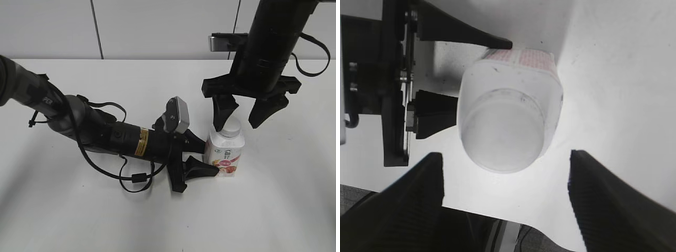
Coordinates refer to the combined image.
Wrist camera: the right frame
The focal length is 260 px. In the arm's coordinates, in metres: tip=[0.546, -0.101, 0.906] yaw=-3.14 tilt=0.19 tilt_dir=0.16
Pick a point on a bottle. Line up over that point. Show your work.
Bottle: pixel (550, 94)
Going straight down, the gripper lands at: (507, 168)
Offset right in the picture ≈ 0.018 m
Offset up in the picture ≈ 0.028 m
Picture right, in the arm's axes = (cos(yaw), sin(yaw)) = (cos(-3.14), sin(-3.14)) = (-1.000, -0.002)
Picture up, in the arm's axes = (-sin(yaw), cos(yaw)) = (0.002, -1.000)
Move = offset right × picture right + offset up × picture up = 0.018 × (-1.000, -0.002) + 0.028 × (0.002, -1.000) = (-0.018, -0.028) m
New position = tip + move = (0.546, -0.101) + (-0.018, -0.028) = (0.528, -0.129) m
Distance to move = √((-0.018)² + (-0.028)²) = 0.033 m
Already lined up (within 0.02 m)? 0.033 ≥ 0.02, so no
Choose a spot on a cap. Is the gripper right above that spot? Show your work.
Cap: pixel (501, 130)
Going straight down, the gripper lands at: (507, 168)
Offset right in the picture ≈ -0.003 m
Offset up in the picture ≈ 0.020 m
Picture right, in the arm's axes = (cos(yaw), sin(yaw)) = (cos(-3.14), sin(-3.14)) = (-1.000, -0.002)
Picture up, in the arm's axes = (-sin(yaw), cos(yaw)) = (0.002, -1.000)
Move = offset right × picture right + offset up × picture up = -0.003 × (-1.000, -0.002) + 0.020 × (0.002, -1.000) = (0.003, -0.020) m
New position = tip + move = (0.546, -0.101) + (0.003, -0.020) = (0.549, -0.121) m
Distance to move = √(0.003² + (-0.020)²) = 0.02022 m
Lined up (within 0.02 m)? 0.02022 ≥ 0.02, so no
